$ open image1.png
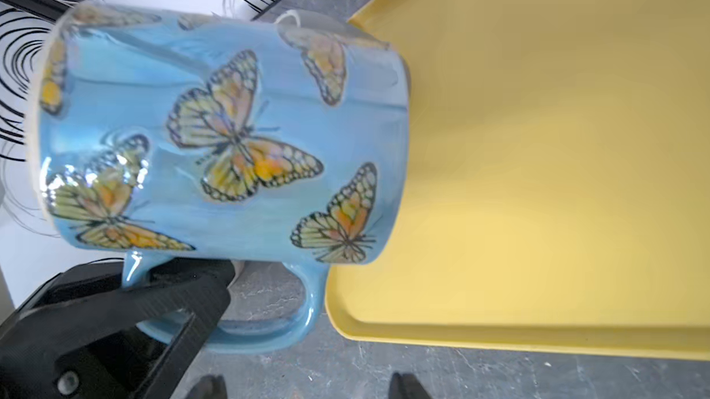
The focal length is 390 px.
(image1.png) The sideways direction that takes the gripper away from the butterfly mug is right.
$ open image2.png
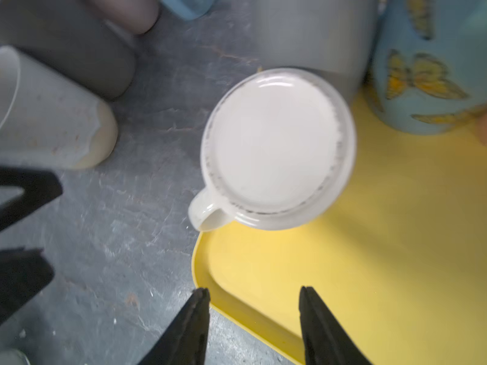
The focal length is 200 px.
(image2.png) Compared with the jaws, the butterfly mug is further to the right in the image.
